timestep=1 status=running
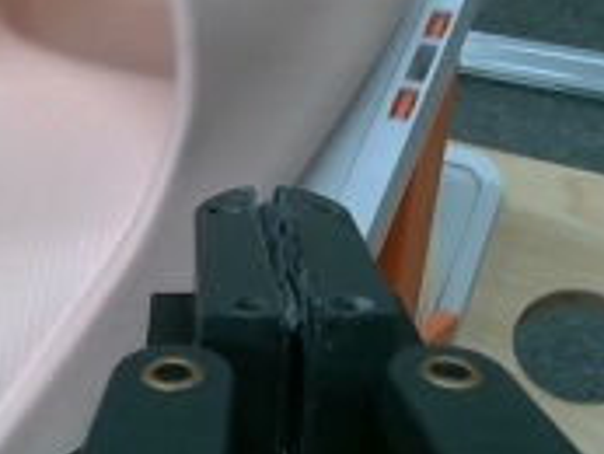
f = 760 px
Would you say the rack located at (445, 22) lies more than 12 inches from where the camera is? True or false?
False

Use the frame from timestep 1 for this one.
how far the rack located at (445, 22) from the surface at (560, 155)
Approximately 40.6 inches

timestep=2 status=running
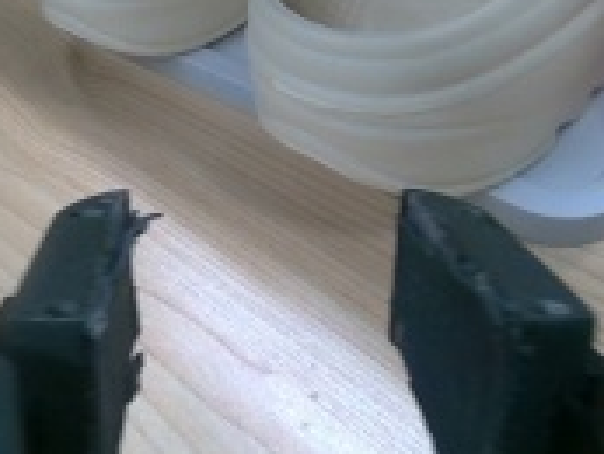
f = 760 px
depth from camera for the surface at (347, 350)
Approximately 7.9 inches

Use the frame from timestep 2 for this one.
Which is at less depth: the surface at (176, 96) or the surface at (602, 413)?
The surface at (602, 413)

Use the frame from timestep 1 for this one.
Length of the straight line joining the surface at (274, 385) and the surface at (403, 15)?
Approximately 5.2 inches

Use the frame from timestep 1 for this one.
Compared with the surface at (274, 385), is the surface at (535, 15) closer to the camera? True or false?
False

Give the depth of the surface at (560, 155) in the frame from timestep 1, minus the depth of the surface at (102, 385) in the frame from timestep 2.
42.9 inches

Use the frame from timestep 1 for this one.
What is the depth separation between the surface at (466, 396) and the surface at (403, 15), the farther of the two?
Approximately 4.7 inches

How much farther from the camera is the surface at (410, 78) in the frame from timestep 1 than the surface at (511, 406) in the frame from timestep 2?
4.1 inches

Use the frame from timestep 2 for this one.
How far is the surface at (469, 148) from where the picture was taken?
Approximately 7.6 inches

